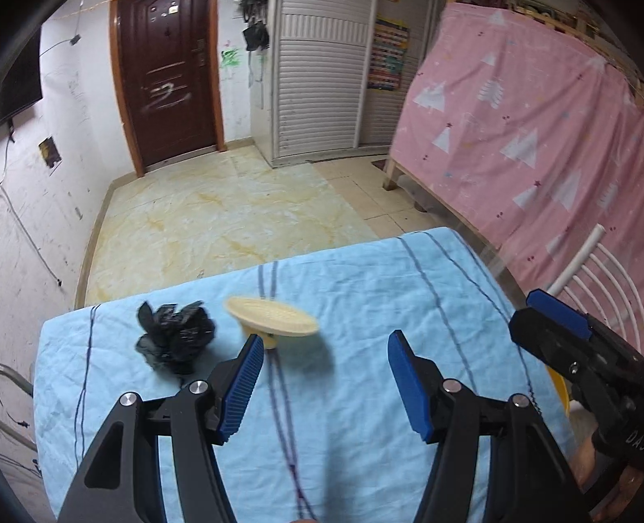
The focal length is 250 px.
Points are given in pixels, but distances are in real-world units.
The vector from the point at (416, 284) to the point at (348, 439) has a length of 6 inches.
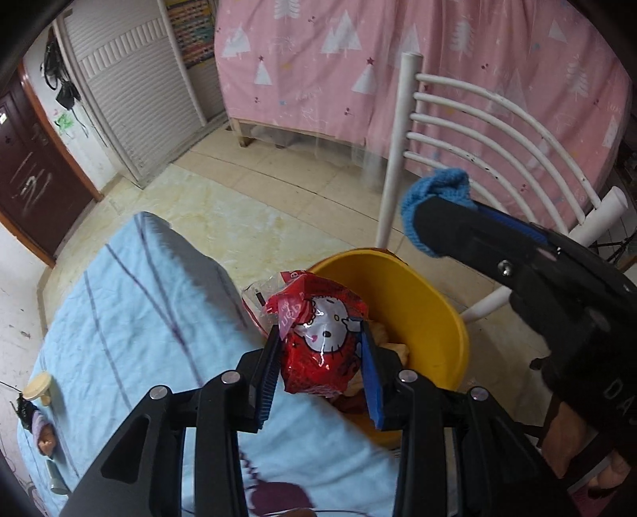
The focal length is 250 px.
The vector from the point at (165, 136) to the point at (174, 271) has a length of 76 inches.
